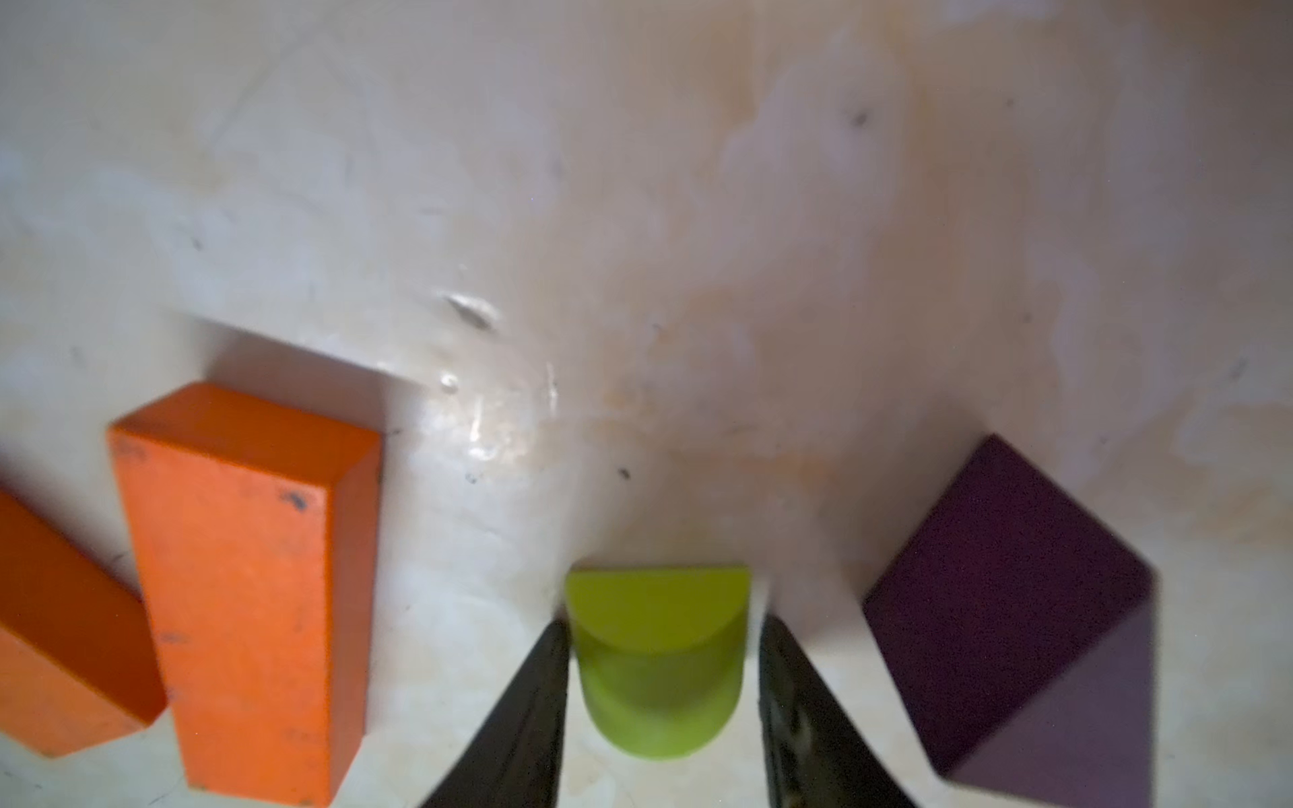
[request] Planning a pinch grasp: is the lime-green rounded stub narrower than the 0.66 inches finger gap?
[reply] no
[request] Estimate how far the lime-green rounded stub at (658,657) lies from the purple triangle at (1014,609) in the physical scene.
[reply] ~2.2 inches
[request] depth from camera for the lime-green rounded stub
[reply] Estimated at 3.1 inches.
